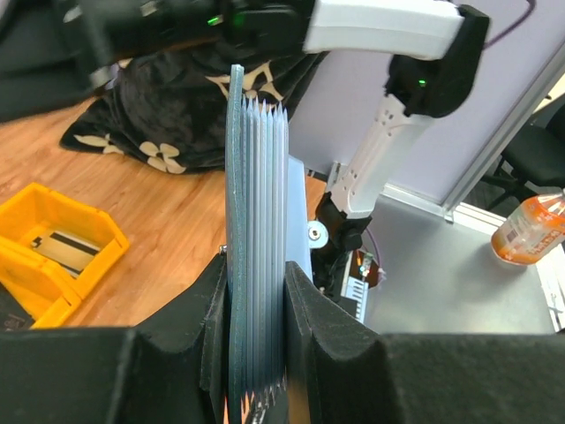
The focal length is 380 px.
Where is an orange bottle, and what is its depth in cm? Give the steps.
Pixel: (540, 224)
Opposite edges: (524, 201), (558, 244)
Size in the image = √((558 - 524)² + (244 - 201)²) = 55 px
Real size ≈ 10.8 cm
Distance = focal length × real size / size in the image = 380 × 10.8 / 55 = 74.6 cm
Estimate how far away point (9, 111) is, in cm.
21.9
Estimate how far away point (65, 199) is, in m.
0.604
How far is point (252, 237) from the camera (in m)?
0.110
